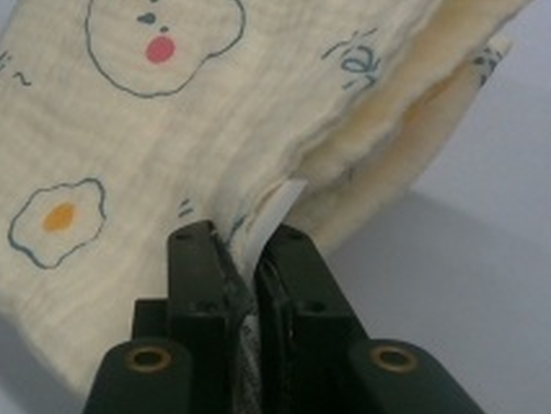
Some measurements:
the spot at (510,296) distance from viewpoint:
18.7 centimetres
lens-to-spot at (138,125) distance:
15.6 centimetres
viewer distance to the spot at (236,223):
10.6 centimetres
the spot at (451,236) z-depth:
20.1 centimetres
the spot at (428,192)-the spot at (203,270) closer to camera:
the spot at (203,270)
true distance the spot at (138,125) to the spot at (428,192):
10.9 centimetres
